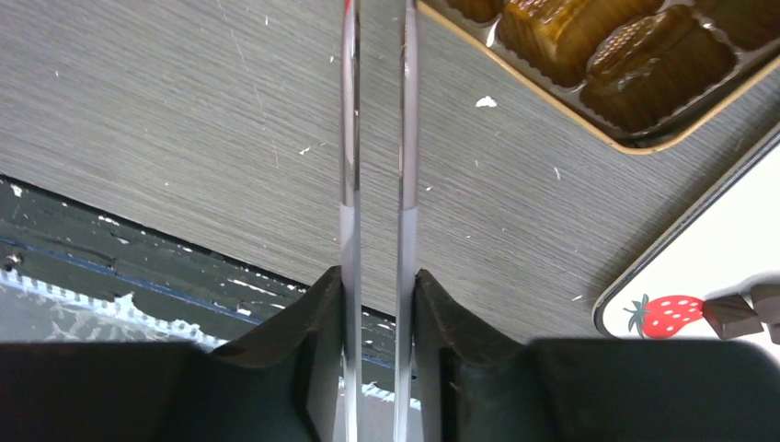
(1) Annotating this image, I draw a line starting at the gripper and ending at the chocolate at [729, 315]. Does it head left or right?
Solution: right
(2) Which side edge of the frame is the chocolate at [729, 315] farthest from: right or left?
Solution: left
